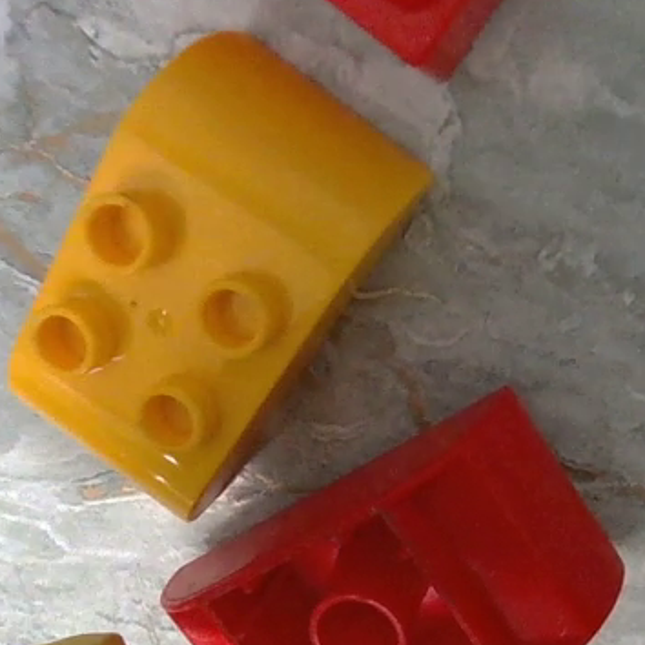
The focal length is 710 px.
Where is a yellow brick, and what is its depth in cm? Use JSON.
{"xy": [245, 199], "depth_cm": 8.1}
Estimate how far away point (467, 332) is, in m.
0.100
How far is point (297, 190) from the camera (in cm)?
8.0
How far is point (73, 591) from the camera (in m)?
0.130
